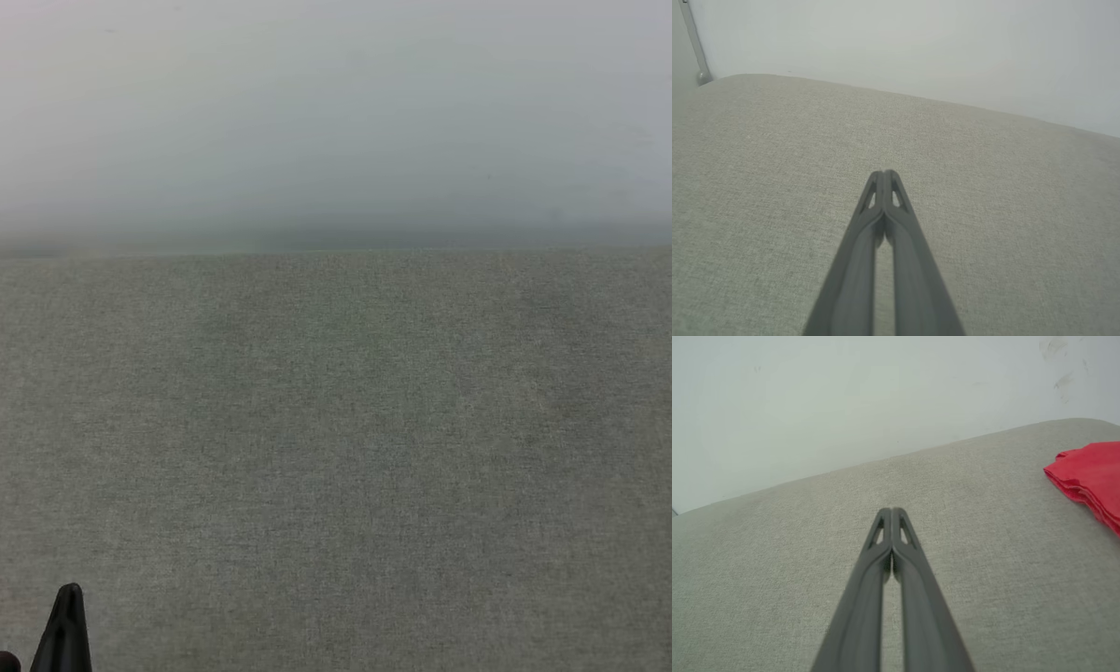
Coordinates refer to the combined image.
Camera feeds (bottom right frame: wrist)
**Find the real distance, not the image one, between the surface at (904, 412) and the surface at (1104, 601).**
57.4 centimeters

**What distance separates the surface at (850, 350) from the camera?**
55.0 centimeters

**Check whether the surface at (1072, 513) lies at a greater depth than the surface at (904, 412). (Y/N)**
N

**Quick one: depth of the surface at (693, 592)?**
27.9 centimeters

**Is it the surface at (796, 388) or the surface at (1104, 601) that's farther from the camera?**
The surface at (796, 388)

